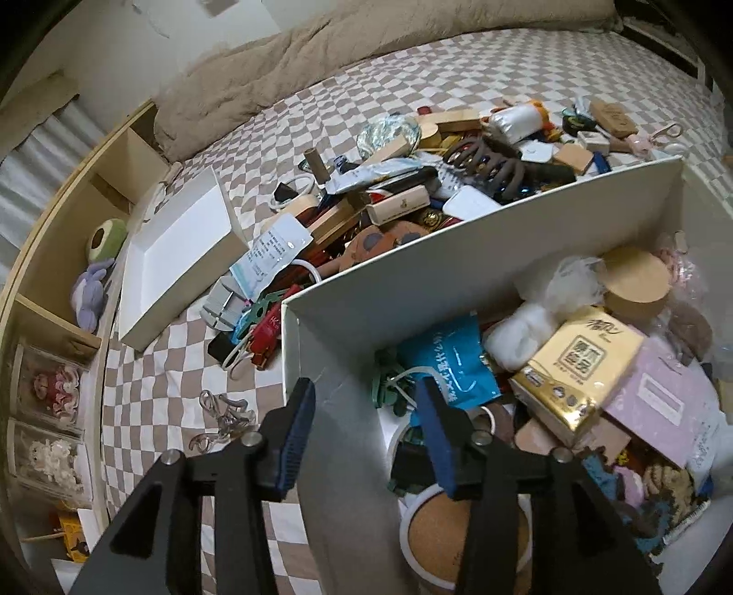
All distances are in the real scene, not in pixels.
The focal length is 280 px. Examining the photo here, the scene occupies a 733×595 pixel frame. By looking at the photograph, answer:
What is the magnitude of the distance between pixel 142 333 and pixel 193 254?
6.54 inches

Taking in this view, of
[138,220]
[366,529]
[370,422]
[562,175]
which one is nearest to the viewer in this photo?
[366,529]

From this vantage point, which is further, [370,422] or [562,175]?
[562,175]

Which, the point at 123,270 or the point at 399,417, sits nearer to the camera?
the point at 399,417

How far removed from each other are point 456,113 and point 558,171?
0.566 ft

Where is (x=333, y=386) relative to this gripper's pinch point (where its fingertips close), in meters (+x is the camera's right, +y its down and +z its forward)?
(-0.018, 0.008, 0.031)

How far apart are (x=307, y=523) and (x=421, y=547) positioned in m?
0.09

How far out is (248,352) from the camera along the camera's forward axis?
0.29m

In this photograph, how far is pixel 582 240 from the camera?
13.7 cm

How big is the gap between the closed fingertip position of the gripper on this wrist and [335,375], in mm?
43

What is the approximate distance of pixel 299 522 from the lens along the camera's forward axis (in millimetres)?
185

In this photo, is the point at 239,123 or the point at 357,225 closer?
the point at 357,225

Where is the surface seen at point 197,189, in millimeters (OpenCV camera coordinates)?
(-372, -279, 503)

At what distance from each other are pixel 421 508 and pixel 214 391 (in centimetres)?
25.0

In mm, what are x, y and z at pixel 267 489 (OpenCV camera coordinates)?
(-26, 47, 62)

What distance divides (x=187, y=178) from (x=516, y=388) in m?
0.88

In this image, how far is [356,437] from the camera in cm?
16.2

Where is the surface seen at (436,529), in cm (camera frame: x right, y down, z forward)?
(4.3, 12.7, 12.6)

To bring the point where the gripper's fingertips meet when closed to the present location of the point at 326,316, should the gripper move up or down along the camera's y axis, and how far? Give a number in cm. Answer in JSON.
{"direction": "up", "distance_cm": 3.4}

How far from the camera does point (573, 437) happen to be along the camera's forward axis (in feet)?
0.34

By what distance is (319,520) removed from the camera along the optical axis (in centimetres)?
9.6

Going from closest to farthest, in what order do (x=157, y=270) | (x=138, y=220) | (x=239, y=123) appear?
1. (x=157, y=270)
2. (x=138, y=220)
3. (x=239, y=123)

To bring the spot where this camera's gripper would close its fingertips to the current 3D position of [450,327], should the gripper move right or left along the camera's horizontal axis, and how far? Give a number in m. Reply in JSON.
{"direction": "right", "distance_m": 0.058}

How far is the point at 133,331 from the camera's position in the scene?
0.33m

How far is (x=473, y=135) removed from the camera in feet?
0.99

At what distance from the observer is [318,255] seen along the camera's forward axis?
0.925 feet

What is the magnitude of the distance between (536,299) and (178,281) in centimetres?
40.4
